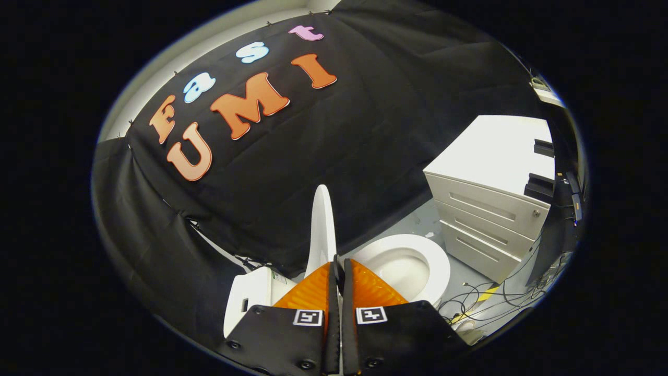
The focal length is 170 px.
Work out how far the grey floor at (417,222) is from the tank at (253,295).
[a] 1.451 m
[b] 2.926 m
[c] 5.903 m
a
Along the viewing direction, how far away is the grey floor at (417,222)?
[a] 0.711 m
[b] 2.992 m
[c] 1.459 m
c
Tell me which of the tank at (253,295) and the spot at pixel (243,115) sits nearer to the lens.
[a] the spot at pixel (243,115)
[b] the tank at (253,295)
b
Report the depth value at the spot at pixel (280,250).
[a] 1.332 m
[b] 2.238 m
a
